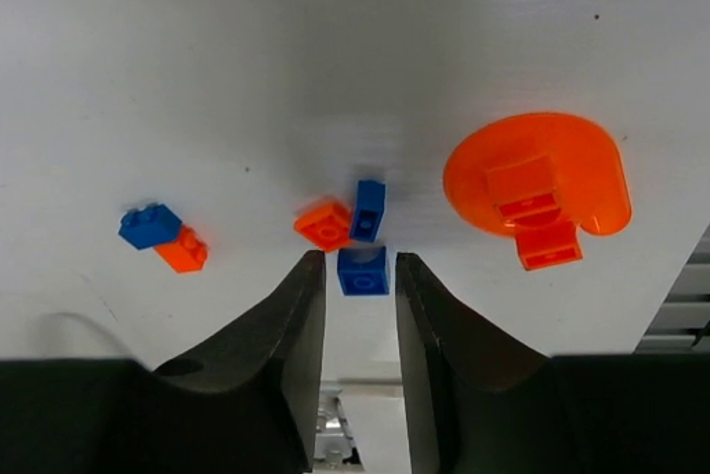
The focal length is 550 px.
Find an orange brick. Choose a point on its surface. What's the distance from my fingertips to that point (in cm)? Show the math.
Where the fingertips would meet: at (359, 262), depth ≈ 14.9 cm
Orange brick: at (325, 223), depth ≈ 16.5 cm
Ahead = object depth − fingertip depth = 16.5 − 14.9 = 1.6 cm
Right of the fingertips ≈ -1.0 cm
Down from the fingertips ≈ -1.0 cm
Straight-line distance = √(ahead² + right² + down²) = √(1.6² + (-1.0)² + (-1.0)²) = 2.1 cm
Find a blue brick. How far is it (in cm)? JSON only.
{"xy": [362, 272], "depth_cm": 17.6}
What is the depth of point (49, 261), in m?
0.196
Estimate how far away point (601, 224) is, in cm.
15.1
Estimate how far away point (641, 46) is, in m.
0.118
